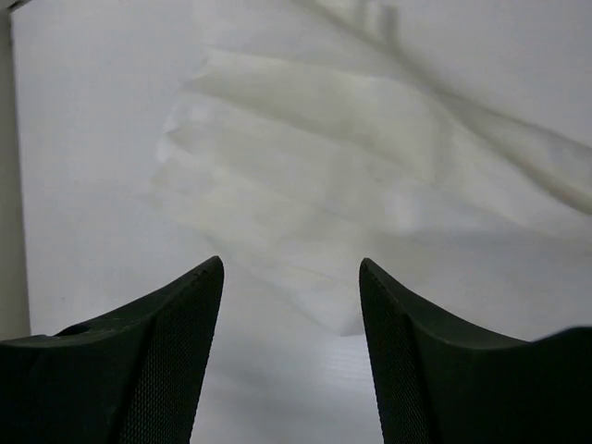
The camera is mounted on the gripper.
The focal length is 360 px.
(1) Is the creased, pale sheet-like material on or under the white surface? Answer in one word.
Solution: On
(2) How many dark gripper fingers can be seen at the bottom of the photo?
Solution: There are two dark gripper fingers.
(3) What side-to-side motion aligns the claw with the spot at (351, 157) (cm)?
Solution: 4.5 right
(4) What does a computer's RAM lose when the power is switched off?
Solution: Its stored data
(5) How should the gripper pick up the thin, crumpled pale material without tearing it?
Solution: Pinch a fold gently
